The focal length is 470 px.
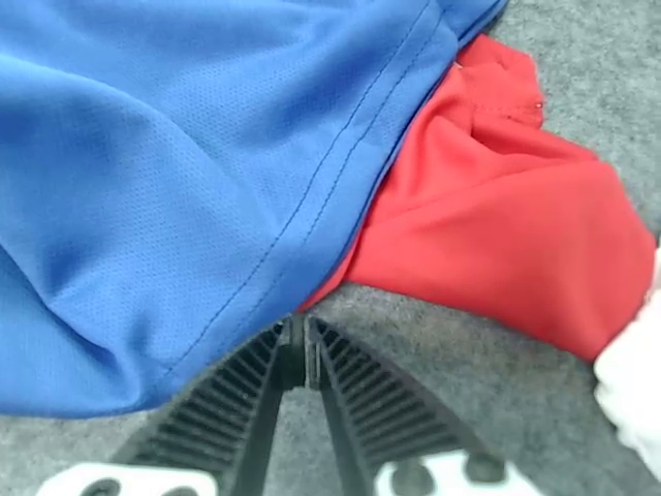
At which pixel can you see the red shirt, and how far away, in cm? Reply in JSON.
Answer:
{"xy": [496, 238], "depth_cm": 13.7}

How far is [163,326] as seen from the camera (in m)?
0.13

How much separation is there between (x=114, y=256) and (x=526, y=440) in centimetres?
13.9

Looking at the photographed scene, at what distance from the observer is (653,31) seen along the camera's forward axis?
7.74 inches

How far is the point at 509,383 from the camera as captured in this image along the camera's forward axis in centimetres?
15.3

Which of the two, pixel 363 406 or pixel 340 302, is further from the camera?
pixel 340 302

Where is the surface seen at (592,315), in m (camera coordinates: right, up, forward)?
(0.081, -0.020, 0.144)

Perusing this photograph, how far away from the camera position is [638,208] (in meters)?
0.17

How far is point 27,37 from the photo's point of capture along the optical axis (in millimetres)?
133

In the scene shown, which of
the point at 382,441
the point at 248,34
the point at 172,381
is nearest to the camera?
the point at 382,441

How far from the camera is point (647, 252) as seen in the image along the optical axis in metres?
0.15

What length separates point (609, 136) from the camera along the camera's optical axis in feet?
0.59

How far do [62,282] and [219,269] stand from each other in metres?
0.04

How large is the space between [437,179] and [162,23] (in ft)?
0.33

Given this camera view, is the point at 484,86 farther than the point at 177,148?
Yes

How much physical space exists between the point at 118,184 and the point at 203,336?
0.163 feet

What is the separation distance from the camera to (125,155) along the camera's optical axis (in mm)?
132

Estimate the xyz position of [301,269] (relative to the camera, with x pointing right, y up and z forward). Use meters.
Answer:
(-0.008, -0.006, 0.130)
